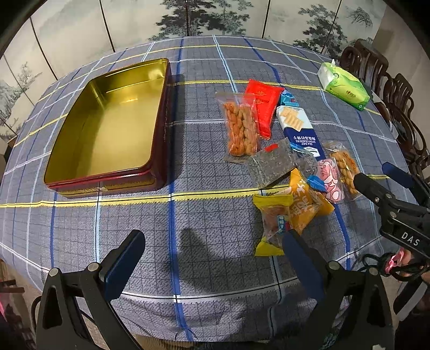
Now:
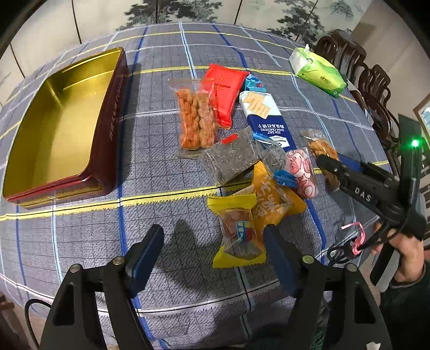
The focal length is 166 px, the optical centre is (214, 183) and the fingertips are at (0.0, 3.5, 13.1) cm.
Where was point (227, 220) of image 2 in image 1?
[269, 214]
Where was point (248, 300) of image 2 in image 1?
[279, 291]
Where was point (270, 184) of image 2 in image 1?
[304, 187]
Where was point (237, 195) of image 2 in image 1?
[276, 195]
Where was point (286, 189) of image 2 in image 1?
[317, 192]
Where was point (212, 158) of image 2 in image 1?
[258, 163]
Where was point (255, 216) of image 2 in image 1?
[291, 214]
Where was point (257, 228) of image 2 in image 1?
[293, 224]
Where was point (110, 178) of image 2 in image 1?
[162, 175]
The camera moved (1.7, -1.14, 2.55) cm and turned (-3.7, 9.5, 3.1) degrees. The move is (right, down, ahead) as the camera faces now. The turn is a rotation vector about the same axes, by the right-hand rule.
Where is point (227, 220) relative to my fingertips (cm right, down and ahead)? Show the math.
Match in image 1: (269, 214)
Lens distortion: small
With the camera's turn undone = (269, 214) rotated by (3.7, -9.5, -3.1) degrees = (241, 200)
Parallax in y = 200 - 220 = -20 px
Pixels from centre = 200 - 183 = 17 px
Depth = (focal length * move down - pixels from centre * move ahead) / parallax = (166 * (-1.14) - 17 * 2.55) / (-20) = (-189.24 - 43.35) / (-20) = -232.59 / (-20) = 11.6 cm
Right of the camera = (x - centre x) * depth / focal length = (227 - 214) * 11.6 / 166 = 0.9 cm
Down from the camera = (y - centre y) * depth / focal length = (220 - 183) * 11.6 / 166 = 2.6 cm
From the fingertips = (right, down, depth) - fingertips = (0.9, 2.6, 11.6) - (0.0, 3.5, 13.1) = (0.9, -0.9, -1.5) cm
Between the fingers? maybe
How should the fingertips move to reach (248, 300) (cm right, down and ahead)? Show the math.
Match in image 1: (279, 291)
Lens distortion: significant, but it mostly cancels in the depth
With the camera's turn undone = (279, 291) rotated by (3.7, -9.5, -3.1) degrees = (252, 269)
Parallax in y = 269 - 300 = -31 px
Pixels from centre = 269 - 183 = 86 px
Depth = (focal length * move down - pixels from centre * move ahead) / parallax = (166 * (-1.14) - 86 * 2.55) / (-31) = (-189.24 - 219.3) / (-31) = -408.54 / (-31) = 13.2 cm
Right of the camera: about 3.4 cm
Down from the camera: about 11.7 cm
From the fingertips = (right, down, depth) - fingertips = (3.4, 11.7, 13.2) - (0.0, 3.5, 13.1) = (3.4, 8.2, 0.1) cm
Between the fingers? no
